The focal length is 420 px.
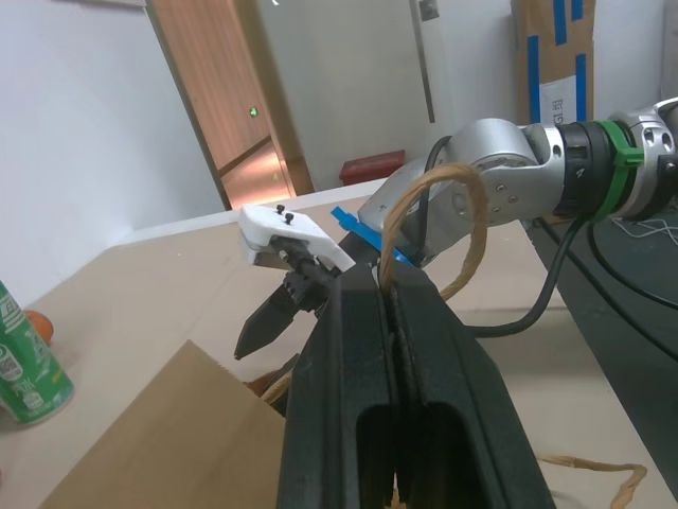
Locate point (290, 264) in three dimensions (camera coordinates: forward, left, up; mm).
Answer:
(245, 28, -5)

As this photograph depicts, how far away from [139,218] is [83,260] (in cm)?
17.7

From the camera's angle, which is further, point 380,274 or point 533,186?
point 533,186

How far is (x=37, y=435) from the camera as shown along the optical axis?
0.38 m

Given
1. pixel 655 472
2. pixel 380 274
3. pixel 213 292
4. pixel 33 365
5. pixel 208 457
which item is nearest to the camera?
pixel 380 274

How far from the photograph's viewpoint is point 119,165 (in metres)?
0.91

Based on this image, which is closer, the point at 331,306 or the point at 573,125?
the point at 331,306

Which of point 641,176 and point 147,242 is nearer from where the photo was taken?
point 641,176

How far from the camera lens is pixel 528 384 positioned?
0.905 feet

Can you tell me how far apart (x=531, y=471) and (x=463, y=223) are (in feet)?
0.72

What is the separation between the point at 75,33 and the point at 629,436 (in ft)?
3.57

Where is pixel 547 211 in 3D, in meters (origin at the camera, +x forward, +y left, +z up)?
(0.262, -0.131, 0.028)

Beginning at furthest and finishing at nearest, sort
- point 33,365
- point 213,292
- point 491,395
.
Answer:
point 213,292, point 33,365, point 491,395

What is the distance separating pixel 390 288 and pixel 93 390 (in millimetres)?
439

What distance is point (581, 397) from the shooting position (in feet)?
0.85

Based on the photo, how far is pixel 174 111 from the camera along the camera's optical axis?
1.13 meters

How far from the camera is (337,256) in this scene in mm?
250

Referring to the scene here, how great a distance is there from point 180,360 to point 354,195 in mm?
612

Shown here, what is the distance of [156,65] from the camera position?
3.530 feet

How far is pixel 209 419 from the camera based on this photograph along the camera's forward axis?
0.16 metres

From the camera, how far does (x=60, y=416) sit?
1.285 feet

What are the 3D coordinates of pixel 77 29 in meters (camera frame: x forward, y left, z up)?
(0.857, 0.538, 0.471)

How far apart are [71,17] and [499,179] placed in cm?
98.3
